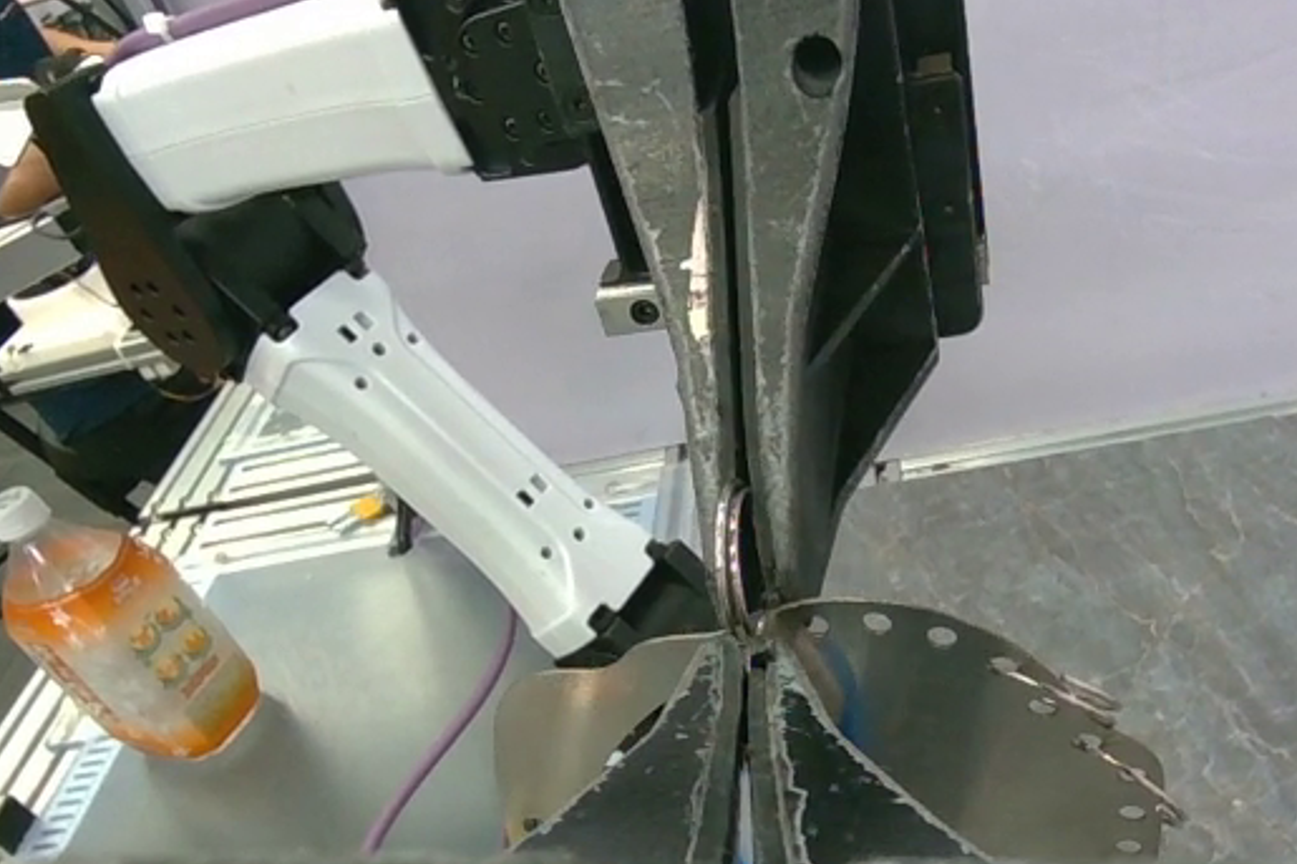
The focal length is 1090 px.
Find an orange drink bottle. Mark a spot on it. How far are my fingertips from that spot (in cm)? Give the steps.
Where the fingertips would meet: at (746, 665), depth ≈ 15.0 cm
Orange drink bottle: at (114, 628), depth ≈ 63.7 cm
Forward = object depth - fingertip depth = 63.7 - 15.0 = 48.7 cm
Right of the fingertips ≈ -37.7 cm
Down from the fingertips ≈ 3.4 cm
Straight-line distance = √(forward² + right² + down²) = √(48.7² + (-37.7)² + 3.4²) = 61.7 cm
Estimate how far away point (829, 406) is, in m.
0.178
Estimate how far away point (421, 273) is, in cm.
76.4
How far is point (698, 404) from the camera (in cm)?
15.9
